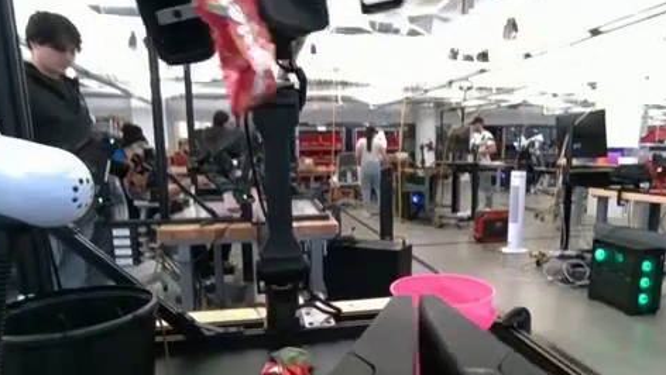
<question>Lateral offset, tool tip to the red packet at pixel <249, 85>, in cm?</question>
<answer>Left by 7.1 centimetres</answer>
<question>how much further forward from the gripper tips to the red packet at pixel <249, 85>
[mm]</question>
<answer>154 millimetres</answer>
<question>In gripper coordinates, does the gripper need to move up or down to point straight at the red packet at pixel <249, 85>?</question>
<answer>Up</answer>
